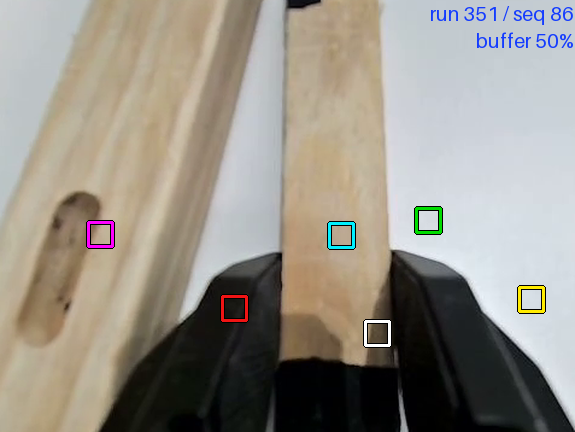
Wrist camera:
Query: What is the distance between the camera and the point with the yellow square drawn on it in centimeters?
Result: 8.3 cm.
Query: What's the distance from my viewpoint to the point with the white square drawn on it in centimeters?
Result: 8.2 cm.
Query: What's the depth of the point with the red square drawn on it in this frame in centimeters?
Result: 7.1 cm.
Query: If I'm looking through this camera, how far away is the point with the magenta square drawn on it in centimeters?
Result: 8.4 cm.
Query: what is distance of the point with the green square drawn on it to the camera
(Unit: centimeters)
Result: 9.4 cm.
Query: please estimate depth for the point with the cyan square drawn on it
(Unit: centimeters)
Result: 9.2 cm.
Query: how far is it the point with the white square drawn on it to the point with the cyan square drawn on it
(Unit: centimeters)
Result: 2.6 cm.
